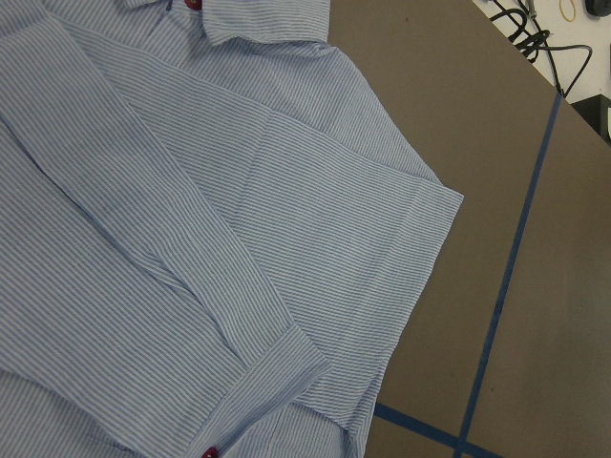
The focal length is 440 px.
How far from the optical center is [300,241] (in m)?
0.327

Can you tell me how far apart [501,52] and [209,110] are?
336 millimetres

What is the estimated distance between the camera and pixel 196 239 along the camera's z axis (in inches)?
11.29

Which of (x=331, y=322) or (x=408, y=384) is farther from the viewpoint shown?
(x=408, y=384)

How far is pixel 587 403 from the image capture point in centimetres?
49.2

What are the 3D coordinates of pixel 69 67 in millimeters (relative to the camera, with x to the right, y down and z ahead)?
(-140, -97, 261)

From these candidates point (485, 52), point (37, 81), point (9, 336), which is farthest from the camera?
point (485, 52)

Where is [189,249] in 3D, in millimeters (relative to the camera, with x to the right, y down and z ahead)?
(-74, 11, 284)

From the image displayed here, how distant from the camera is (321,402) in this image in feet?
1.050

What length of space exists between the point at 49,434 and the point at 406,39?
40.0cm

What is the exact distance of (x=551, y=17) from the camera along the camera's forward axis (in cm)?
70.6

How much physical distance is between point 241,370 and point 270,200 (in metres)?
0.118

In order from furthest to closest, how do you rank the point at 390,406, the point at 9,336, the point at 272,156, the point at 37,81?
1. the point at 390,406
2. the point at 272,156
3. the point at 37,81
4. the point at 9,336

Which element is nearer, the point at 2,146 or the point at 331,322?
the point at 2,146

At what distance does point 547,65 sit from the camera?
689 mm

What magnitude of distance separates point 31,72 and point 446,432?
407 mm

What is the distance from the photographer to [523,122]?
0.477m

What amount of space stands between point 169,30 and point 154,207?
0.120 m

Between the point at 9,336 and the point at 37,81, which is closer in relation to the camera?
the point at 9,336

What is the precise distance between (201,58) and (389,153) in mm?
170

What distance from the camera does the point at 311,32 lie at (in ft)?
1.106

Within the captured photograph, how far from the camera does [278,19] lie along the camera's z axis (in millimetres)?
323

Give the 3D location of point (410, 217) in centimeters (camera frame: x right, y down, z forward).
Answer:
(9.0, -1.2, 38.0)
